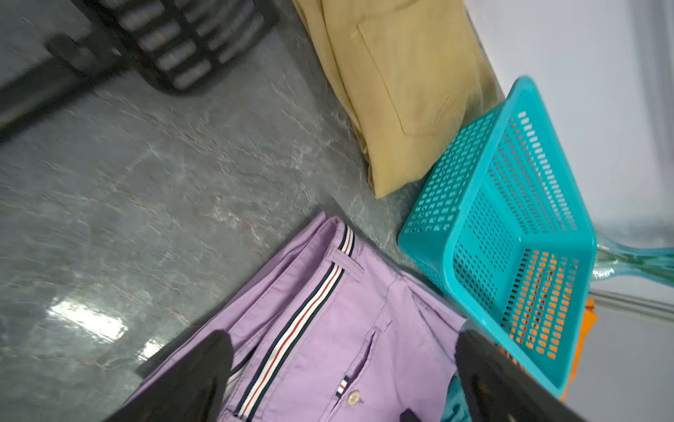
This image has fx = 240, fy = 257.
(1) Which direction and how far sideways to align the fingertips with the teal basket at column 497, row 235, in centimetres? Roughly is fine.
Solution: right: 29 cm
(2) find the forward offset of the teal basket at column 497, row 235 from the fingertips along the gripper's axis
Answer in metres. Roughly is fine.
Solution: 0.30 m
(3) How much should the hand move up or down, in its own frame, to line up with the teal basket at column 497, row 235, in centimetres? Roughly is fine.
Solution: down: 15 cm
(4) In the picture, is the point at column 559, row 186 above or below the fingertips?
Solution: above
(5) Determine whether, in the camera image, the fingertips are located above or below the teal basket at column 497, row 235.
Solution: below
